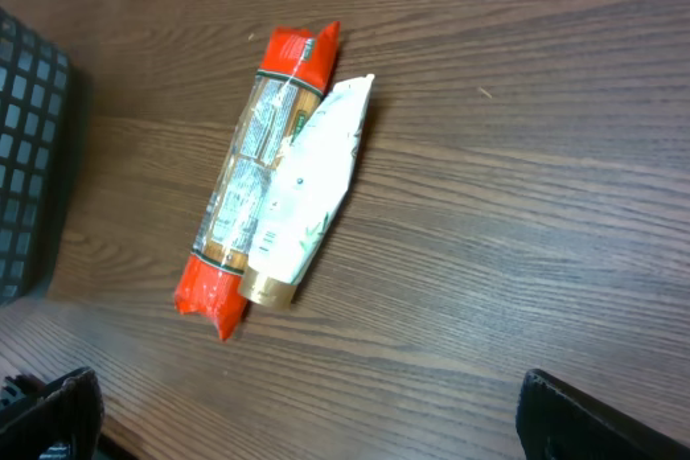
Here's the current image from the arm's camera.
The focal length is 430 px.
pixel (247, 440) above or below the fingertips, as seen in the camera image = below
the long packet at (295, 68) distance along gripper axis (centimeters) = 34.2
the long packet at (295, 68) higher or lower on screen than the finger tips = higher
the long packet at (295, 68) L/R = left
